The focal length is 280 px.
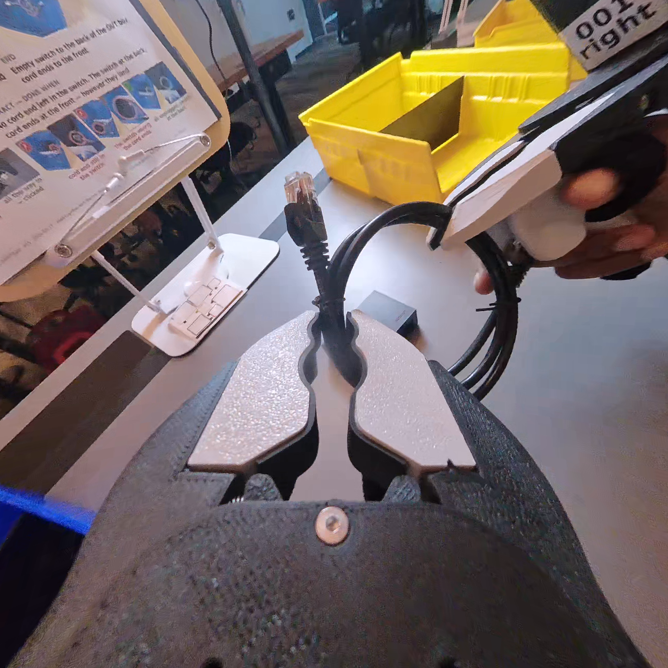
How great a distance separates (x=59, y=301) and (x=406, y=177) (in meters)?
3.11

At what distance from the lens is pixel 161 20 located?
29.8 cm

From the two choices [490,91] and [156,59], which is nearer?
[156,59]

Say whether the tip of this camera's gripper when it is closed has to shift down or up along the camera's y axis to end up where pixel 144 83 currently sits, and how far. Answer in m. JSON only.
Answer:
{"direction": "up", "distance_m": 0.251}

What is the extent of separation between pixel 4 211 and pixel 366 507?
1.168 ft

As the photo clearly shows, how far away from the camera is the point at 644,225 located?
15.2 centimetres

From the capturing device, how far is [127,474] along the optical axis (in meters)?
0.06

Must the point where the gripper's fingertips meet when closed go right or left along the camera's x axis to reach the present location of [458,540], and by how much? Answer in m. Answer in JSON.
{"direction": "right", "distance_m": 0.022}

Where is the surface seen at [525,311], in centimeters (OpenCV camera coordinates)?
(17.6, -2.1, 25.7)

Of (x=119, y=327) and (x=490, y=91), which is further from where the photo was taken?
(x=119, y=327)

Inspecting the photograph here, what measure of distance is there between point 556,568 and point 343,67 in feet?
16.39

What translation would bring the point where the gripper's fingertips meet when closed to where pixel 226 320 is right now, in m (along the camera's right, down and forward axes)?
(-0.144, -0.009, 0.232)

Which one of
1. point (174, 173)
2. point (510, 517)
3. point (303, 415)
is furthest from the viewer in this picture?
point (174, 173)

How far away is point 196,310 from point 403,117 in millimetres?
395

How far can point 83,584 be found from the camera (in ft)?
0.15

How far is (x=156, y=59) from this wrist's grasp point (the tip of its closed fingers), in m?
0.37

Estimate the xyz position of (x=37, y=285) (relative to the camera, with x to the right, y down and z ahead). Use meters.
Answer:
(-0.266, -0.044, 0.252)

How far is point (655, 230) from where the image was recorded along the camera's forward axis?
0.16 meters

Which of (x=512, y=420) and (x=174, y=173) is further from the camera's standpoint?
(x=174, y=173)

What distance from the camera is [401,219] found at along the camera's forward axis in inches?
5.46

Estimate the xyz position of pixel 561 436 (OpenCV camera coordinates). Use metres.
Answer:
(0.159, 0.072, 0.197)

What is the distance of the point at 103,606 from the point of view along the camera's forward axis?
41 millimetres

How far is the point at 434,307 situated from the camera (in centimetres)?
28.9

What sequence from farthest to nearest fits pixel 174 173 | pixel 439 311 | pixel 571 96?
pixel 174 173 → pixel 439 311 → pixel 571 96

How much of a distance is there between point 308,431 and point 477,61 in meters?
0.54

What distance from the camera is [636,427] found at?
0.19 metres

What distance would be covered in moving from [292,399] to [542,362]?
0.767 feet
